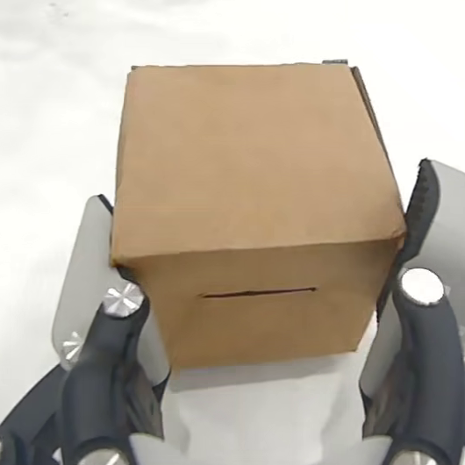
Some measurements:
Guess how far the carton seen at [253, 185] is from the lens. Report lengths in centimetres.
11.3 cm
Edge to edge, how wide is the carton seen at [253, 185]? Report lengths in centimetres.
7.3 cm
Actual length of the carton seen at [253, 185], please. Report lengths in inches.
4.1 in
